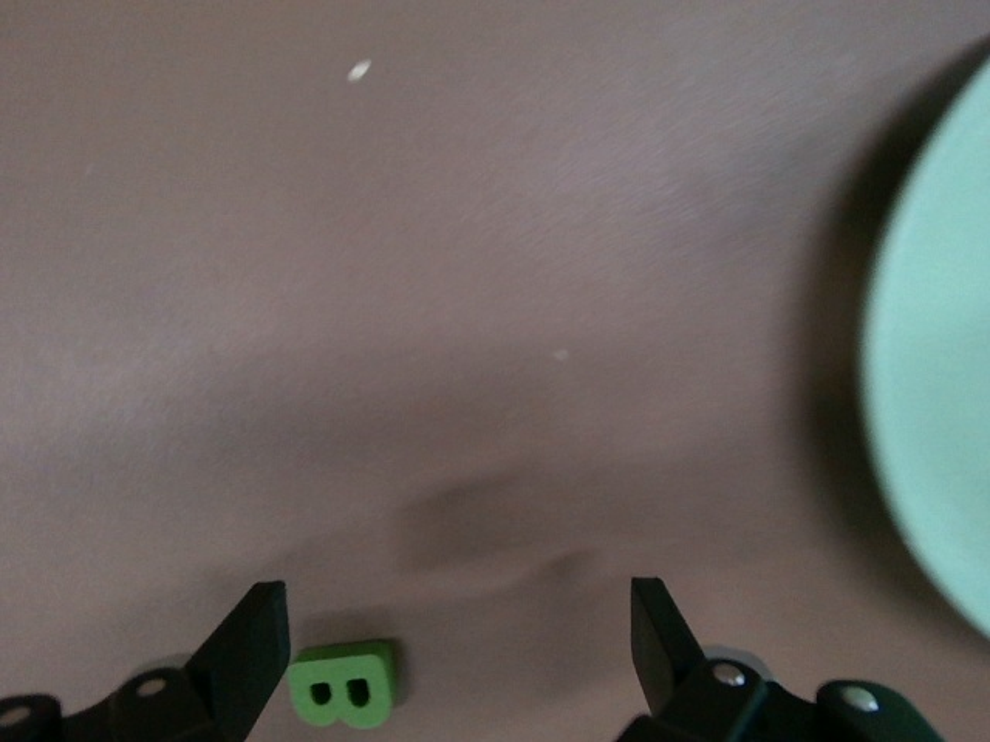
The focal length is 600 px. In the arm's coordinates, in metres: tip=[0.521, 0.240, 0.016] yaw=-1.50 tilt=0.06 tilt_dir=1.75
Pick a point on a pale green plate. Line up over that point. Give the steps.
Pale green plate: at (925, 333)
Spot straight below the gripper: (466, 558)
Offset right in the picture ≈ 0.130 m
Offset up in the picture ≈ 0.068 m
Picture right, in the arm's axes = (cos(yaw), sin(yaw)) = (cos(-1.50), sin(-1.50)) = (0.071, -0.997)
Picture up, in the arm's axes = (-sin(yaw), cos(yaw)) = (0.997, 0.071)
Move = offset right × picture right + offset up × picture up = 0.130 × (0.071, -0.997) + 0.068 × (0.997, 0.071) = (0.077, -0.125) m
Goal = tip + move = (0.521, 0.240) + (0.077, -0.125) = (0.598, 0.115) m
Distance to move = √(0.077² + (-0.125)²) = 0.147 m
Lined up to begin with (within 0.02 m)? 0.147 ≥ 0.02, so no
